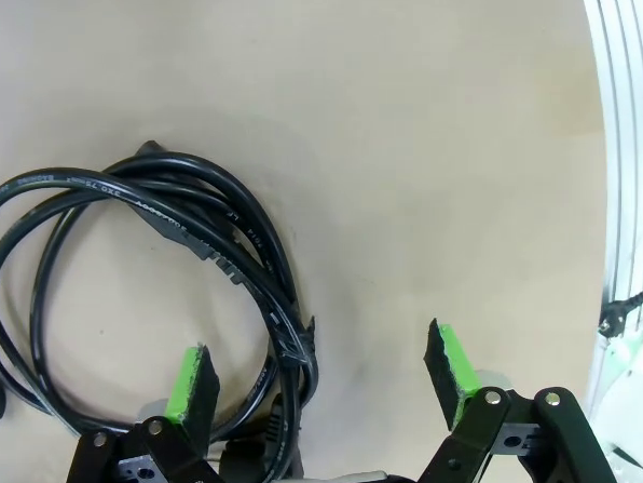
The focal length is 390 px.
Seen from the camera, the surface at (264, 170) lies at a depth of 0.14 m.
The depth at the surface at (596, 377) is 0.38 m.
The depth at the surface at (572, 134) is 0.15 m.
The surface at (264, 170) lies at a distance from the surface at (511, 79) of about 0.11 m.
